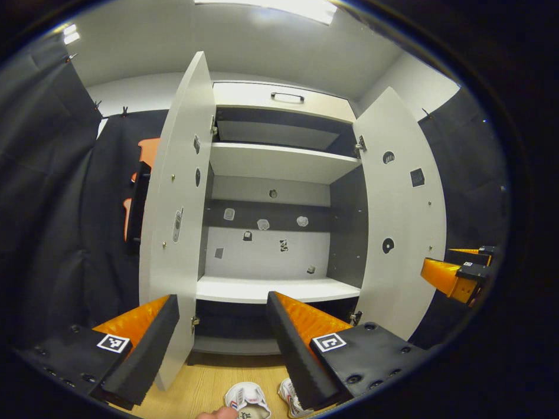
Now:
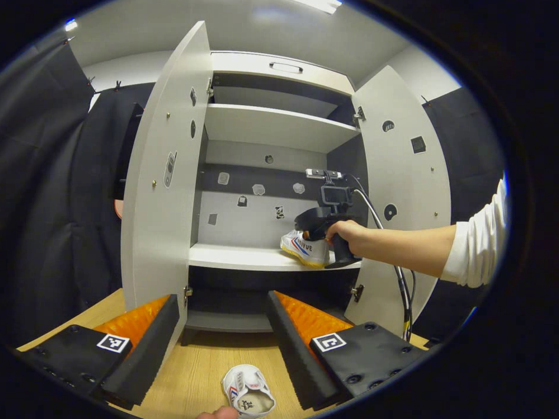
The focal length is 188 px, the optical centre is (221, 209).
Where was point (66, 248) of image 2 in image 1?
[76, 273]
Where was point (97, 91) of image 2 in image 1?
[104, 116]
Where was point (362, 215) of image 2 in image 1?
[362, 246]
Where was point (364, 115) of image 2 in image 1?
[365, 146]
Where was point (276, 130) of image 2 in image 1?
[279, 165]
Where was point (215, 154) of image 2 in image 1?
[220, 189]
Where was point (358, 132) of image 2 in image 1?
[359, 163]
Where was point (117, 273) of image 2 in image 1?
[126, 298]
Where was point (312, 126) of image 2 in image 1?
[314, 160]
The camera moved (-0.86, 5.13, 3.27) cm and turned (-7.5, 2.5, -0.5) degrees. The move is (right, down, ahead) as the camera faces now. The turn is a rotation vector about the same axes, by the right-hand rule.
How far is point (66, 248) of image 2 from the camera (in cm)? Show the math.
Same point in image 1: (76, 273)
Lens distortion: too large to triangulate
Estimated depth ≈ 69.5 cm
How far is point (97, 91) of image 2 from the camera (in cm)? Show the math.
Same point in image 1: (104, 116)
Lens distortion: too large to triangulate
Estimated depth ≈ 85.9 cm
